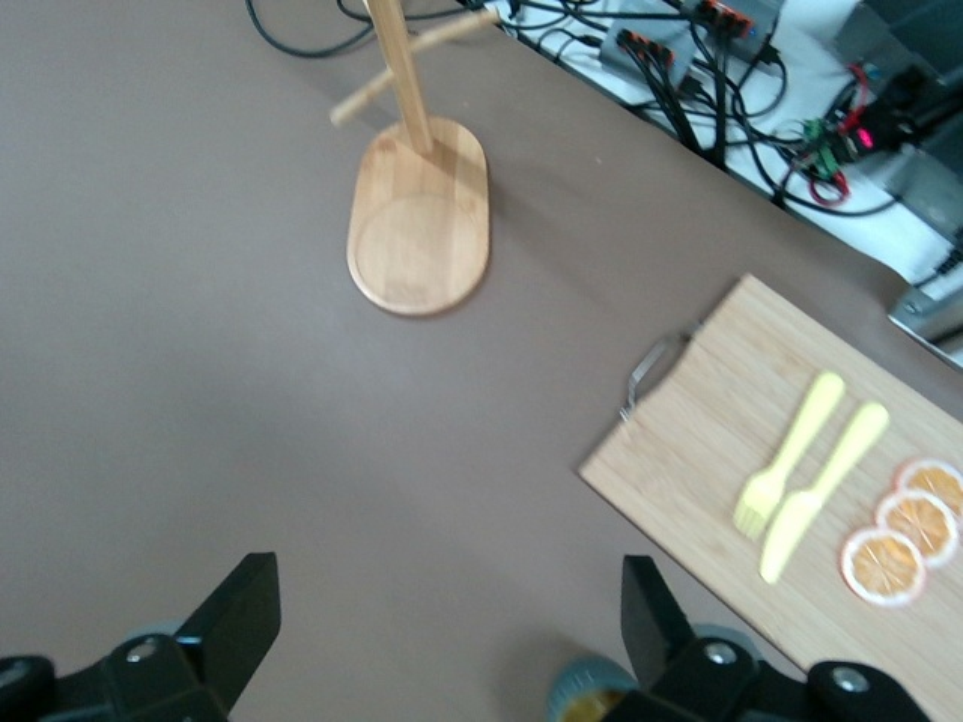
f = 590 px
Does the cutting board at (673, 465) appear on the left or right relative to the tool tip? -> right
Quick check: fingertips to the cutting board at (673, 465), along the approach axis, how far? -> 31.5 cm
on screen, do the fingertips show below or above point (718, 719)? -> above
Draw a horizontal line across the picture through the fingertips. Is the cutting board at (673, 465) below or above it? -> above
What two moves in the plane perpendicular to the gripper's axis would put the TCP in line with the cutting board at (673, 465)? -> right 16.5 cm; down 4.7 cm
